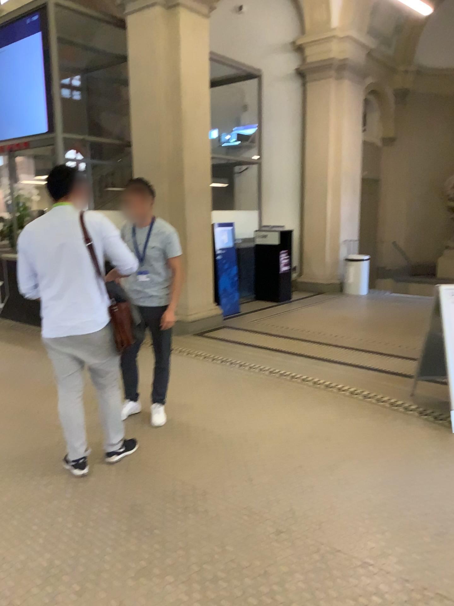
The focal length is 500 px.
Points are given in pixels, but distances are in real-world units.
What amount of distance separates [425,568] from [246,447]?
4.51 ft

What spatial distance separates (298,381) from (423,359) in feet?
3.62

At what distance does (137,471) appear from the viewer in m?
3.02

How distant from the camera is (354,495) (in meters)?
2.76

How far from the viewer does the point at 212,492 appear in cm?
279

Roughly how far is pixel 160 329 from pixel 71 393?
855mm

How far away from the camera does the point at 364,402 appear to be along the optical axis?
4070 mm

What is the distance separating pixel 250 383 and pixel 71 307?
2.20 meters

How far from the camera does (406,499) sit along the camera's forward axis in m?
2.71

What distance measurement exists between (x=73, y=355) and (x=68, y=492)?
2.51ft

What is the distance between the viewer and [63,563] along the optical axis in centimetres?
223

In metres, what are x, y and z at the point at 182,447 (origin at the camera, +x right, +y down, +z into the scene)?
(-0.30, 0.97, 3.33)

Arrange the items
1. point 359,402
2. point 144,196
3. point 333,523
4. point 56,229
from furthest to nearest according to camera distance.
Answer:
point 359,402, point 144,196, point 56,229, point 333,523

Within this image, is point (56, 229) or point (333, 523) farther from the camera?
point (56, 229)

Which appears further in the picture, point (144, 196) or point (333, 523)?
point (144, 196)

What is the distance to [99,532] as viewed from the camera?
2.45 meters

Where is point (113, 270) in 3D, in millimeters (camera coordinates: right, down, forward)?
(-658, -180, 2887)

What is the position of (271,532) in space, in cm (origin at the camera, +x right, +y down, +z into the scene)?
(21, 112, 244)

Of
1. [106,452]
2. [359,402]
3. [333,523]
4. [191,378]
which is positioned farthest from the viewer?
[191,378]

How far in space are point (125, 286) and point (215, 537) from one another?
167cm

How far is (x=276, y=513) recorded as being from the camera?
2.59 metres

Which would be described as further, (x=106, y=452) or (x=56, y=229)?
(x=106, y=452)

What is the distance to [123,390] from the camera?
159 inches
